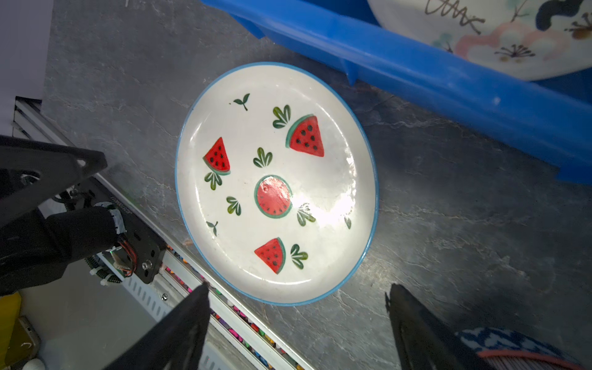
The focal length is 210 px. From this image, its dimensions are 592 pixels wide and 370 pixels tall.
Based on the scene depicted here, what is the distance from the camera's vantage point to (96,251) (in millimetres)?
272

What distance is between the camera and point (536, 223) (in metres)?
0.152

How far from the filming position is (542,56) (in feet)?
0.413

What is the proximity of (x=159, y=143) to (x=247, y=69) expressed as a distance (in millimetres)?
177

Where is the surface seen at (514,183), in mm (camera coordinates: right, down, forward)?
(159, 4, 154)

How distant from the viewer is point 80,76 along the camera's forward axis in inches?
12.57

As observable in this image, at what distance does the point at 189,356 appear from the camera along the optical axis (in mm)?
79

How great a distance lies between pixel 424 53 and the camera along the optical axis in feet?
0.273

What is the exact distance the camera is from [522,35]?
5.17 inches

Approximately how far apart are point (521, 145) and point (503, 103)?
0.324 feet

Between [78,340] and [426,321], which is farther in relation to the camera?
[78,340]

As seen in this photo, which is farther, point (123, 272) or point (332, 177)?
point (123, 272)

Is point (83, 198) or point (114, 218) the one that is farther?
point (83, 198)

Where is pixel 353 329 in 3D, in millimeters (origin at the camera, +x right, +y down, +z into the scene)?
(54, 143, 209)

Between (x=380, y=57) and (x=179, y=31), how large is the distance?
0.858 ft

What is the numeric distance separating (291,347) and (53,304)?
516mm

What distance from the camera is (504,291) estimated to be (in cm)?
16.3

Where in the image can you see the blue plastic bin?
(416, 83)
